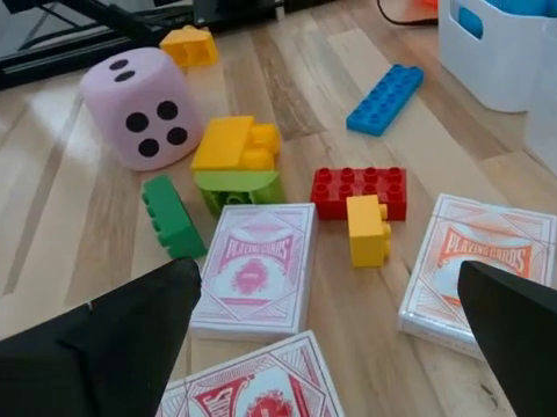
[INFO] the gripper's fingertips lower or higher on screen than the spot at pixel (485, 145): lower
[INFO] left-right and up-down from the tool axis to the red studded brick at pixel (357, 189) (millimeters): right: 32; down: 22
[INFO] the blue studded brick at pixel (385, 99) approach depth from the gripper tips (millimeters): 251
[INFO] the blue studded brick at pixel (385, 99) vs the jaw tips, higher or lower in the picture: higher
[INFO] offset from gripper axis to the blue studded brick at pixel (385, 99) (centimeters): right: 7.0; up: 3.0
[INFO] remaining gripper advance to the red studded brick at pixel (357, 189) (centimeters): 15.0
